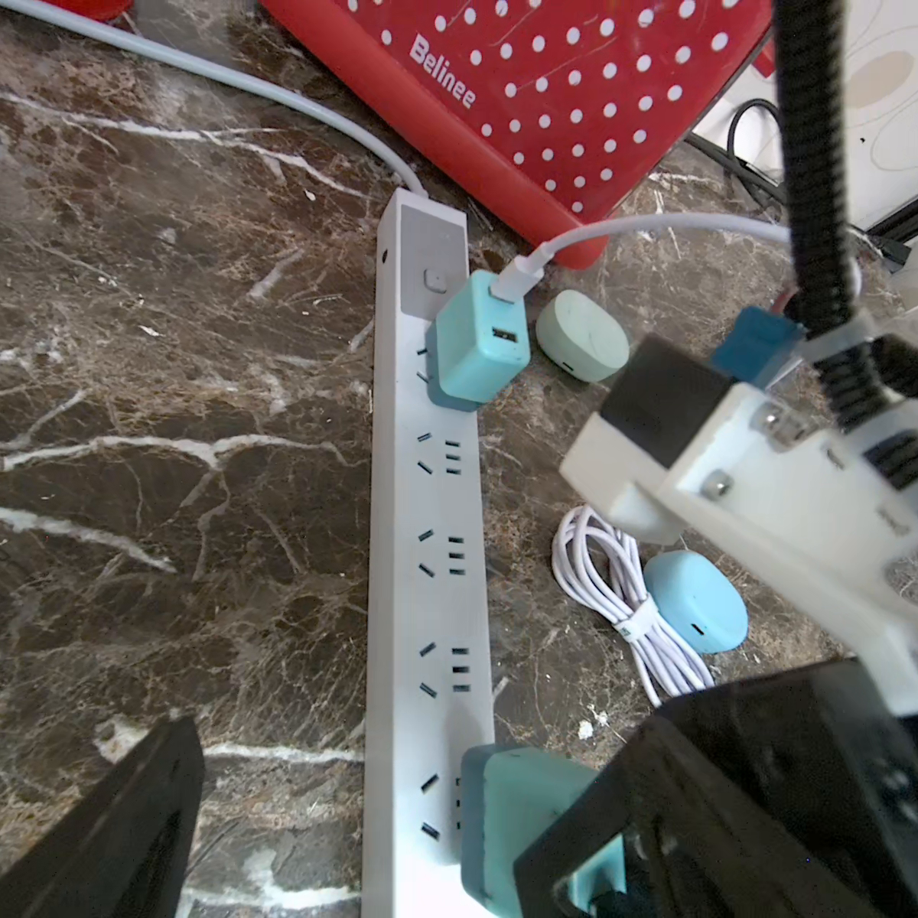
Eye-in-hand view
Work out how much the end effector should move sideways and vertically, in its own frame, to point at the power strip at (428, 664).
0.7 centimetres right and 6.7 centimetres down
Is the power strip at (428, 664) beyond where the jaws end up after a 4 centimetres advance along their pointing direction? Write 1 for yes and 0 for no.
1
